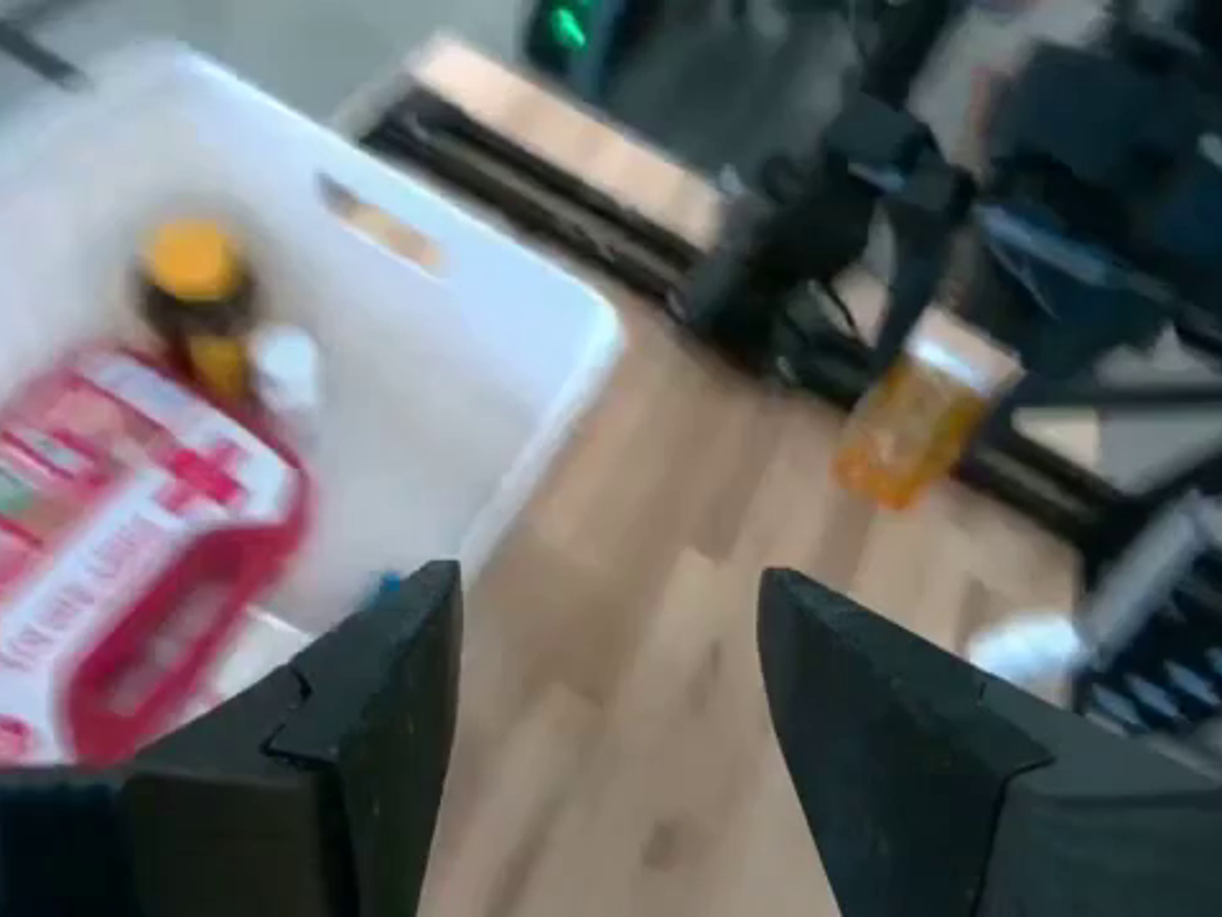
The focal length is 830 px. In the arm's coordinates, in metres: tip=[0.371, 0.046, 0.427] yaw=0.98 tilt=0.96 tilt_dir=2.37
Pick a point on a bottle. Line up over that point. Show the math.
Bottle: pixel (905, 421)
Going straight down, the gripper lands at: (378, 912)
Error right in the picture: about 0.175 m
Error up in the picture: about 0.159 m
Picture right, in the arm's axes = (cos(yaw), sin(yaw)) = (cos(0.98), sin(0.98)) = (0.557, 0.830)
Picture up, in the arm's axes = (-sin(yaw), cos(yaw)) = (-0.830, 0.557)
Move = error right * picture right + error up * picture up = 0.175 * (0.557, 0.830) + 0.159 * (-0.830, 0.557) = (-0.034, 0.234) m
New position = tip + move = (0.371, 0.046) + (-0.034, 0.234) = (0.337, 0.280) m
Length of the move = sqrt((-0.034)^2 + 0.234^2) = 0.236 m
Already lined up (within 0.02 m)? 0.236 >= 0.02, so no
